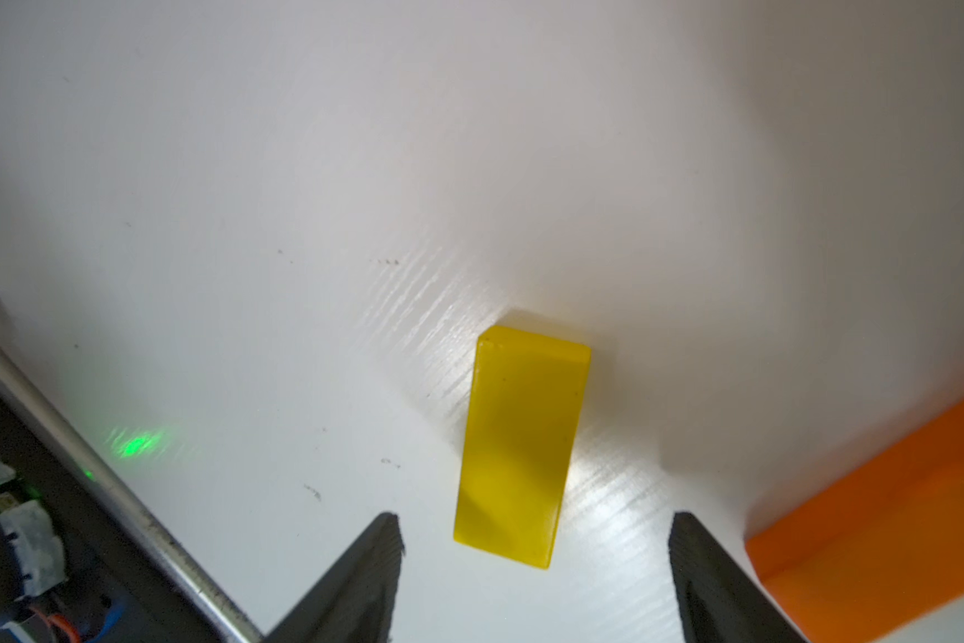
Whether the long orange block at (913,519) is to the gripper's right. True or false?

true

vertical distance from gripper axis to the yellow rectangular block at (520,447) (gripper frame)?

up: 1.8 centimeters

Is the yellow rectangular block at (520,447) left or right of the gripper, and by how much?

left: 0.2 centimeters

How much higher or lower than the tool line is the long orange block at (913,519), as seen by the wrist camera?

up: 1.2 centimeters

